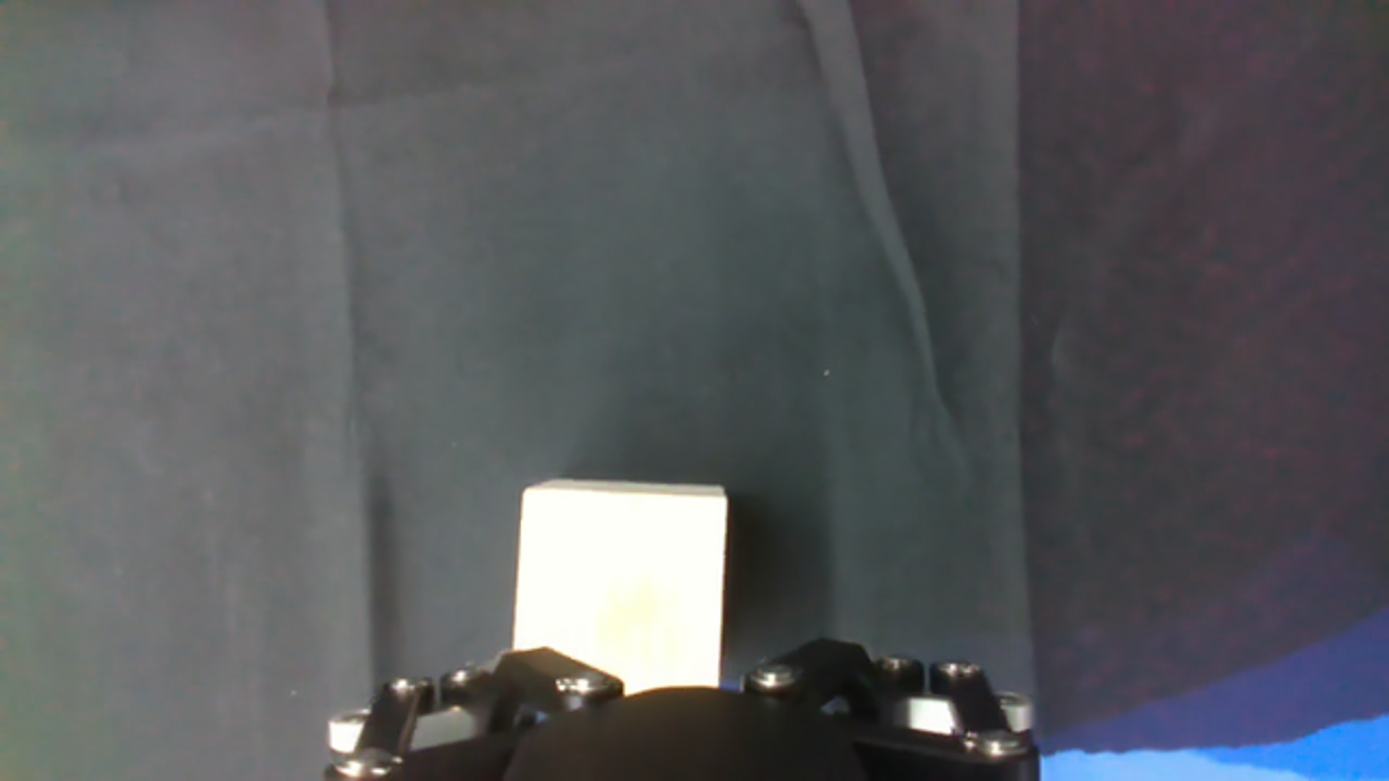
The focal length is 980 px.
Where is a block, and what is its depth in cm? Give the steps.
Location: (623, 541)
Opposite edges: (517, 583), (721, 592)
Apparent size = √((721 - 517)² + (592 - 583)²) = 204 px
Physical size ≈ 5.8 cm
Depth = focal length × physical size / apparent size = 980 × 5.8 / 204 = 27.9 cm
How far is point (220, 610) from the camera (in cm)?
33.6
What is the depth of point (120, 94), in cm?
34.8
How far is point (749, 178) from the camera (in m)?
0.34
